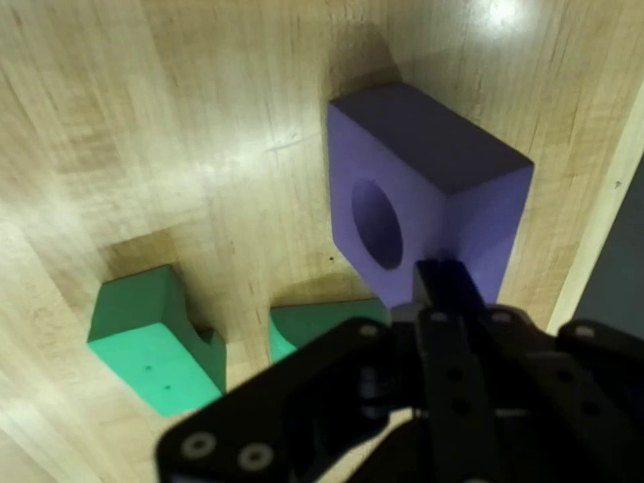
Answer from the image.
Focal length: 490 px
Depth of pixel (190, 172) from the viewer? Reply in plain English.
Along the camera's viewing axis, pixel (190, 172) is 221 mm out.

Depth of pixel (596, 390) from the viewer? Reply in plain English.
Along the camera's viewing axis, pixel (596, 390) is 89 mm out.

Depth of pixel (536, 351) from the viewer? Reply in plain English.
Along the camera's viewing axis, pixel (536, 351) is 107 mm out.

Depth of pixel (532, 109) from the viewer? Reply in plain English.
Along the camera's viewing axis, pixel (532, 109) is 228 mm out.

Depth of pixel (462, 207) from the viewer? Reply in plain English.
Along the camera's viewing axis, pixel (462, 207) is 148 mm out.

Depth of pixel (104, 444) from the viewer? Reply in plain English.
Along the camera's viewing axis, pixel (104, 444) is 353 mm out.

